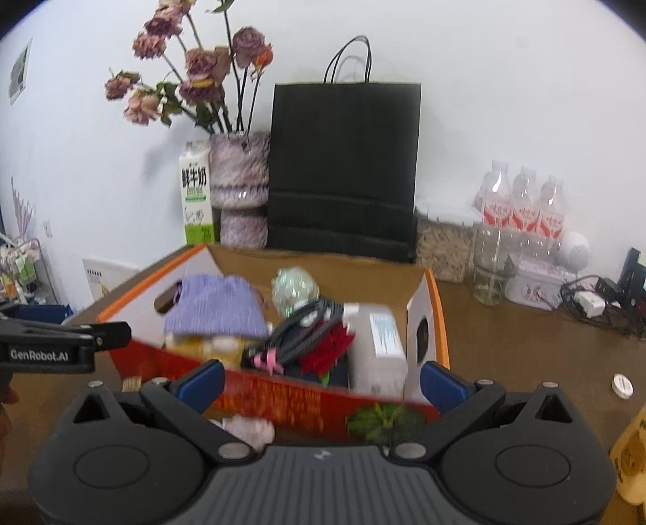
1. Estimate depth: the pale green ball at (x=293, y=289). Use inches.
14.6 inches
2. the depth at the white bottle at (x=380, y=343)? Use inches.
9.7 inches
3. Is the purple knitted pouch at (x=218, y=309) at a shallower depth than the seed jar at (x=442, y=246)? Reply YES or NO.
YES
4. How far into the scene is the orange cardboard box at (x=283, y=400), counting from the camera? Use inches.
8.4 inches
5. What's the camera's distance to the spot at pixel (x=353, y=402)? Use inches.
7.7 inches
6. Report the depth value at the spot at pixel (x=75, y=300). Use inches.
46.7 inches
